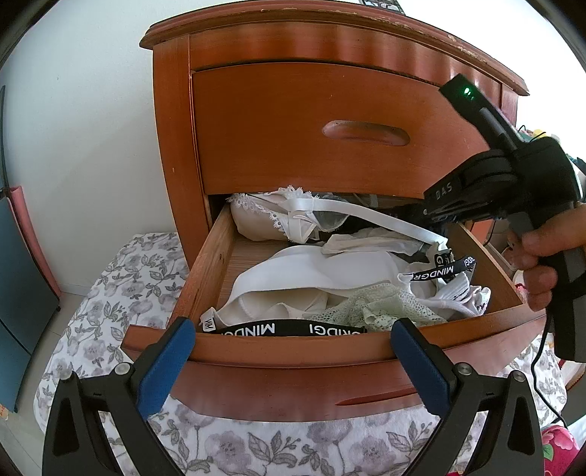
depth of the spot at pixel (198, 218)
Approximately 27.6 centimetres.
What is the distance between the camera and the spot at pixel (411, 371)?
Approximately 7.8 centimetres.
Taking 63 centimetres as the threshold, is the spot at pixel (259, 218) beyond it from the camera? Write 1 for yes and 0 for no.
0
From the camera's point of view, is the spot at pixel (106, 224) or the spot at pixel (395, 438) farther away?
The spot at pixel (106, 224).
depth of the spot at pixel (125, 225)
Approximately 71.5 centimetres.
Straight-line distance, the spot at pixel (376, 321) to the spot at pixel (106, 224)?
Approximately 99.6 centimetres.
